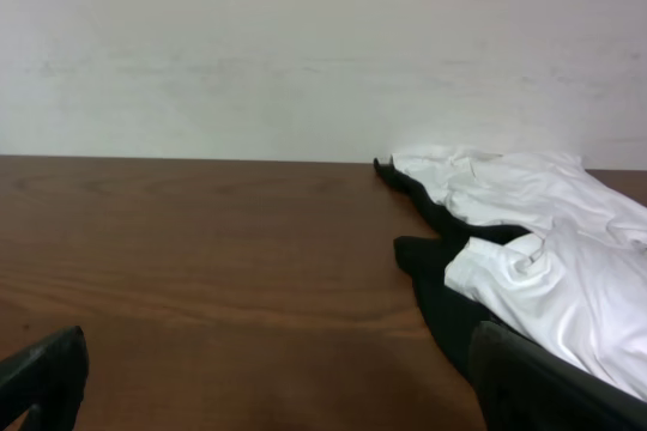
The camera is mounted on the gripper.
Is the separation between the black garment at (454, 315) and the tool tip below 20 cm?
nope
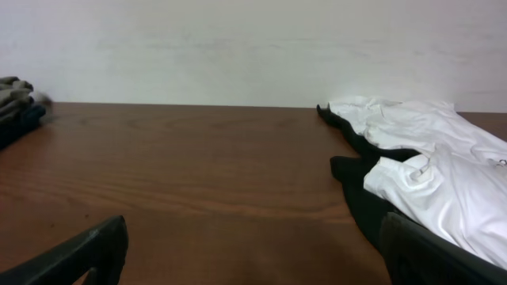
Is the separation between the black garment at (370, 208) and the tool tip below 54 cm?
yep
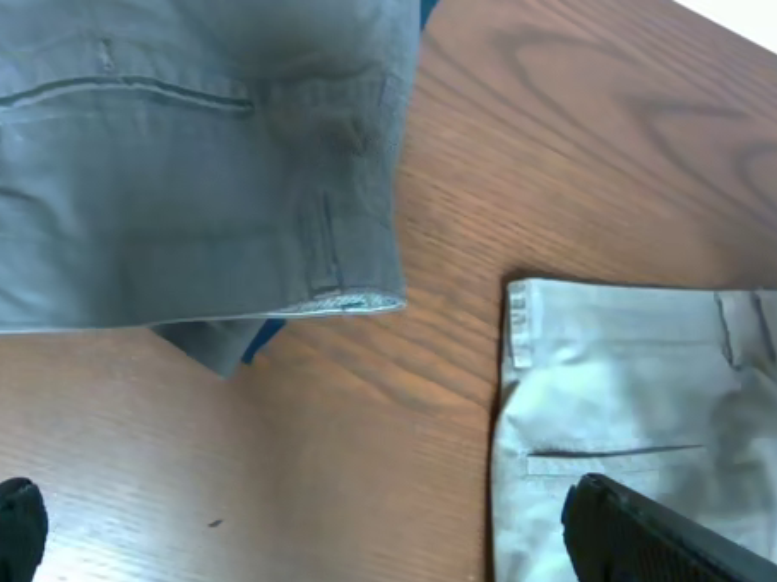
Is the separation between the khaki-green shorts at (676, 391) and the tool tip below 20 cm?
nope
